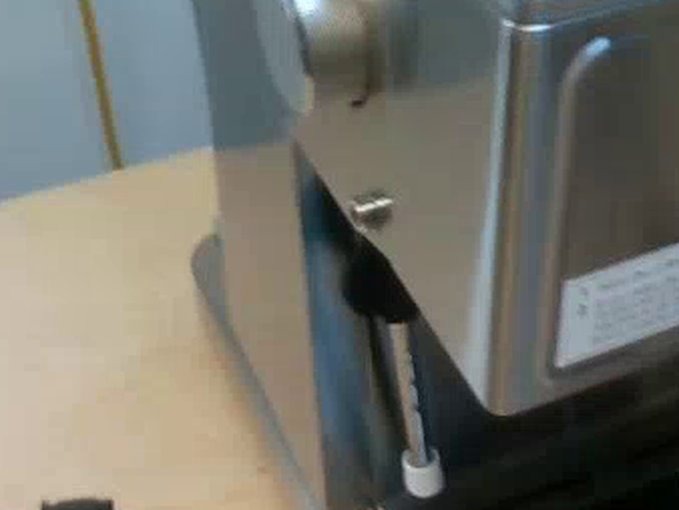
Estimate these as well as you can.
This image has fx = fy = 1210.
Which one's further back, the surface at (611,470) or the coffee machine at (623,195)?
The surface at (611,470).
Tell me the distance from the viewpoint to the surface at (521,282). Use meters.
Approximately 0.228 m.
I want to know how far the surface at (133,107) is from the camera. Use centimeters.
Approximately 98.1 cm.
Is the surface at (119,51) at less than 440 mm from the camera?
No.
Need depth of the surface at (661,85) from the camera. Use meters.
Approximately 0.205 m.
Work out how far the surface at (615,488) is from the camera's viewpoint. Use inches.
Approximately 17.4 in.
